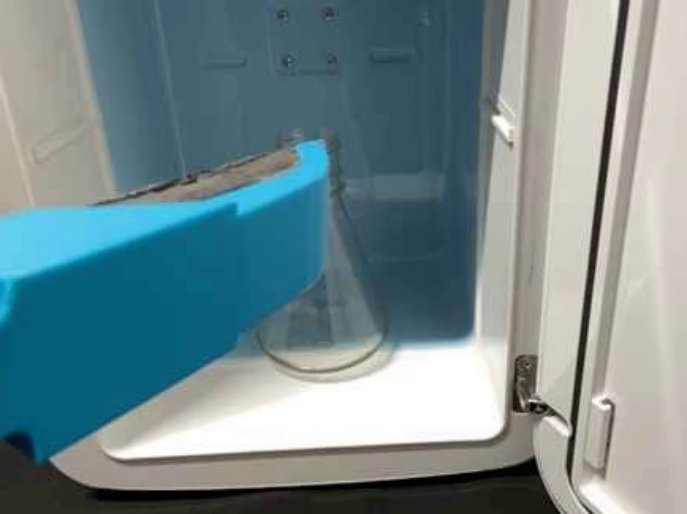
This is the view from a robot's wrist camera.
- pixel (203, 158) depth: 19.3 in
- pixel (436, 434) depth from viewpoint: 14.4 in
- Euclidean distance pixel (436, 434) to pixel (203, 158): 10.0 in
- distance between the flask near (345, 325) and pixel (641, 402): 8.4 in
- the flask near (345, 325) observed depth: 17.7 in
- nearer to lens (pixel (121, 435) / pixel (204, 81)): Pixel (121, 435)
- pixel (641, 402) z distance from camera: 10.7 in
